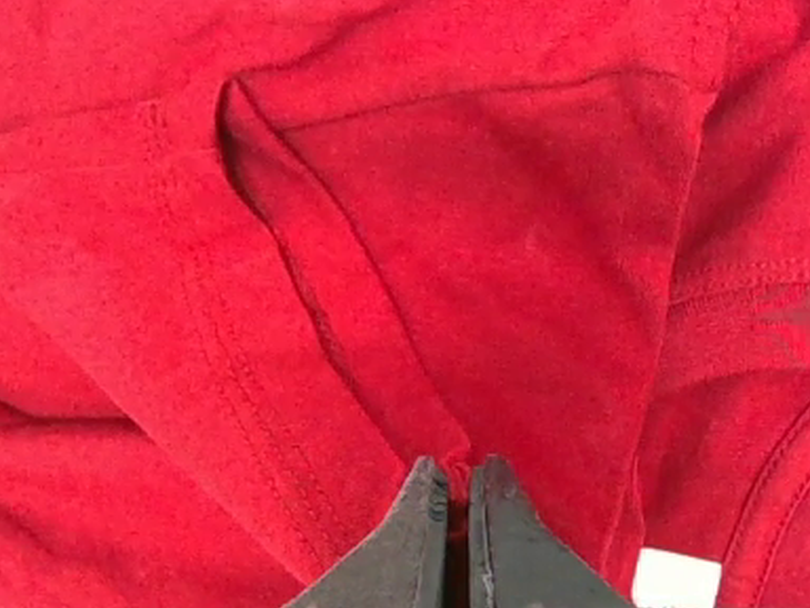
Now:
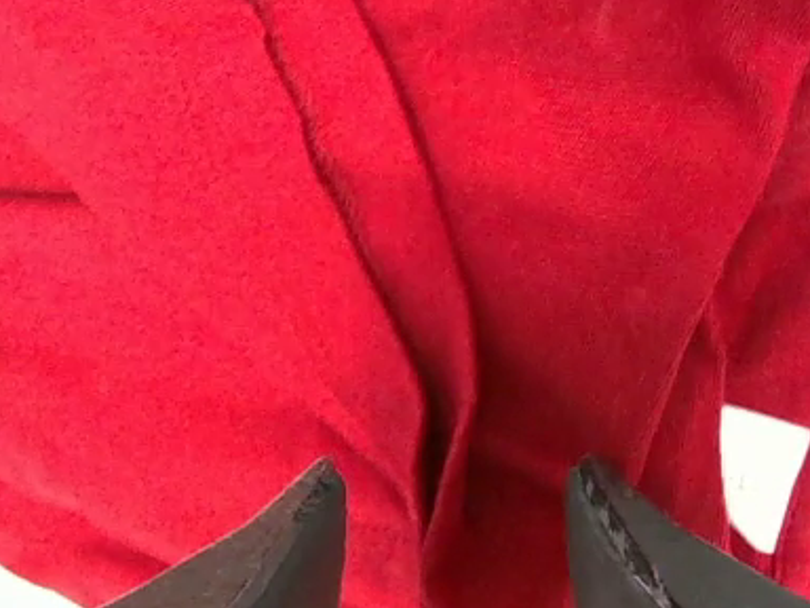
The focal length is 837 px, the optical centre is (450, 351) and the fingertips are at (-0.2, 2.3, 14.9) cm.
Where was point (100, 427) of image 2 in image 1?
out of view
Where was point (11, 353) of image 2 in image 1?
[62, 552]
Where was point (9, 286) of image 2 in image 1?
[62, 496]
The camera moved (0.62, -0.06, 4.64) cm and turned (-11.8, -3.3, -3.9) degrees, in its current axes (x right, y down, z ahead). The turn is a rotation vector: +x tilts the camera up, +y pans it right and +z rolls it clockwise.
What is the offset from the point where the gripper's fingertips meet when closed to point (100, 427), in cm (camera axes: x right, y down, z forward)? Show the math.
Match in image 1: out of view, so can't triangulate
Depth by eye ≈ 18.9 cm
Right of the camera = (x - centre x) · depth / focal length = (100 - 450) · 18.9 / 837 = -7.9 cm
Down from the camera = (y - centre y) · depth / focal length = (427 - 351) · 18.9 / 837 = 1.7 cm
Offset = (right, down, depth) - fingertips = (-7.9, 1.7, 18.9) - (-0.2, 2.3, 14.9) = (-7.7, -0.6, 4.0) cm
Between the fingers? no
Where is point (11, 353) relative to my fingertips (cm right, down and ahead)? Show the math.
Match in image 1: (62, 552)
Lens distortion: small
Without the rotation = (62, 552) rotated by (11.8, 3.3, 3.9) degrees = (121, 350)
Disparity in x = 121 - 11 = 110 px
Pixels from centre = 121 - 450 = -329 px
Depth = (focal length · move right - pixels from centre · move ahead) / disparity = (837 · 0.62 - (-329) · 4.64) / 110 = (518.94 - (-1526.56)) / 110 = 2045.5 / 110 = 18.6 cm
Right of the camera = (x - centre x) · depth / focal length = (11 - 450) · 18.6 / 837 = -9.8 cm
Down from the camera = (y - centre y) · depth / focal length = (353 - 351) · 18.6 / 837 = 0.0 cm
Offset = (right, down, depth) - fingertips = (-9.8, 0.0, 18.6) - (-0.2, 2.3, 14.9) = (-9.6, -2.3, 3.7) cm
Between the fingers? no
